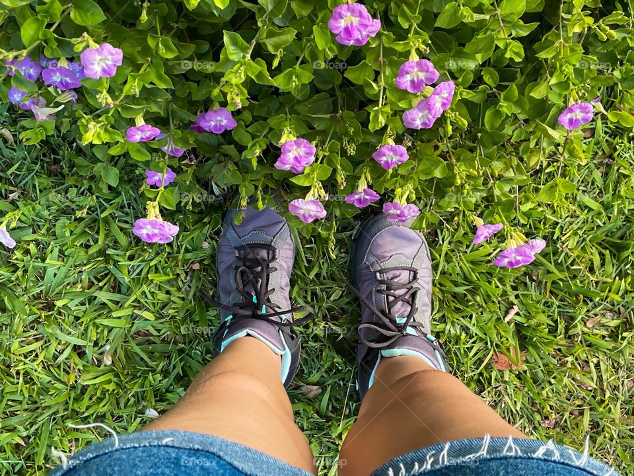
The gray and purple shoe at (392, 297) measures 0.09 m across.
The true width of the left hiking shoe at (257, 286) is 0.09 m.
The estimated distance from the gray and purple shoe at (392, 297) to the left hiking shoe at (257, 286) is 0.17 m.
